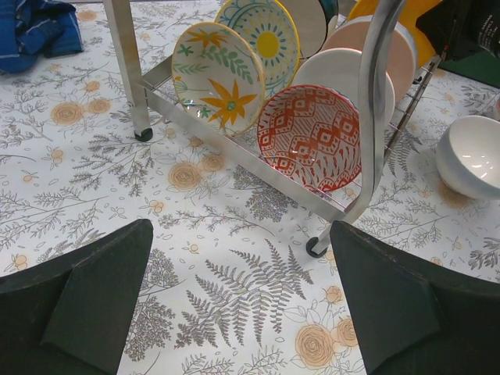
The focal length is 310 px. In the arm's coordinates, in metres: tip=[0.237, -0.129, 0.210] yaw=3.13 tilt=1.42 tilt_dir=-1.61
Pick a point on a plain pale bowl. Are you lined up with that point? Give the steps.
Plain pale bowl: at (467, 151)
Where the gripper would land if lowered vertically: (212, 302)
Offset right in the image ≈ 0.359 m
Offset up in the image ≈ 0.217 m
Image right, in the arm's axes = (cos(yaw), sin(yaw)) = (cos(3.13), sin(3.13)) = (-1.000, 0.012)
Image up, in the arm's axes = (-sin(yaw), cos(yaw)) = (-0.012, -1.000)
Move = offset right * image right + offset up * image up = 0.359 * (-1.000, 0.012) + 0.217 * (-0.012, -1.000) = (-0.362, -0.213) m
Goal = tip + move = (0.237, -0.129) + (-0.362, -0.213) = (-0.125, -0.342) m
Length of the move = sqrt((-0.362)^2 + (-0.213)^2) = 0.420 m
Lined up (within 0.02 m)? 0.420 >= 0.02, so no
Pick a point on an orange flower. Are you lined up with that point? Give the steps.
Orange flower: at (231, 105)
Where the gripper would land if lowered vertically: (212, 302)
Offset right in the image ≈ 0.005 m
Offset up in the image ≈ 0.222 m
Image right, in the arm's axes = (cos(yaw), sin(yaw)) = (cos(3.13), sin(3.13)) = (-1.000, 0.012)
Image up, in the arm's axes = (-sin(yaw), cos(yaw)) = (-0.012, -1.000)
Move = offset right * image right + offset up * image up = 0.005 * (-1.000, 0.012) + 0.222 * (-0.012, -1.000) = (-0.008, -0.222) m
Goal = tip + move = (0.237, -0.129) + (-0.008, -0.222) = (0.229, -0.351) m
Length of the move = sqrt((-0.008)^2 + (-0.222)^2) = 0.222 m
Lined up (within 0.02 m)? 0.222 >= 0.02, so no
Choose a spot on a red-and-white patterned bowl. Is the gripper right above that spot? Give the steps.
Red-and-white patterned bowl: at (308, 129)
Where the gripper would land if lowered vertically: (212, 302)
Offset right in the image ≈ 0.091 m
Offset up in the image ≈ 0.176 m
Image right, in the arm's axes = (cos(yaw), sin(yaw)) = (cos(3.13), sin(3.13)) = (-1.000, 0.012)
Image up, in the arm's axes = (-sin(yaw), cos(yaw)) = (-0.012, -1.000)
Move = offset right * image right + offset up * image up = 0.091 * (-1.000, 0.012) + 0.176 * (-0.012, -1.000) = (-0.093, -0.175) m
Goal = tip + move = (0.237, -0.129) + (-0.093, -0.175) = (0.144, -0.304) m
Length of the move = sqrt((-0.093)^2 + (-0.175)^2) = 0.198 m
Lined up (within 0.02 m)? 0.198 >= 0.02, so no
